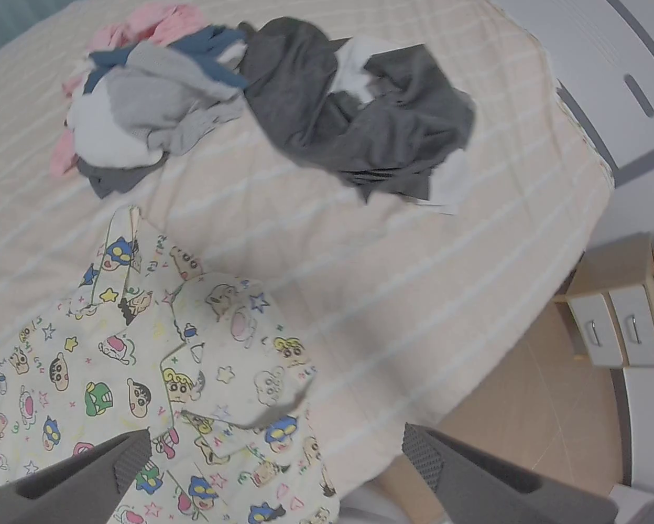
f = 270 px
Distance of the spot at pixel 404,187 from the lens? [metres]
0.397 metres
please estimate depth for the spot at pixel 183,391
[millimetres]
277 millimetres
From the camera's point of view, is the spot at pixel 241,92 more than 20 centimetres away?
yes
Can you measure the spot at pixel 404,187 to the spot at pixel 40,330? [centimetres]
57.5 centimetres
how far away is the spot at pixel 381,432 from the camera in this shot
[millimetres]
338 millimetres
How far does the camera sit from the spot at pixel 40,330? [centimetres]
24.2 centimetres
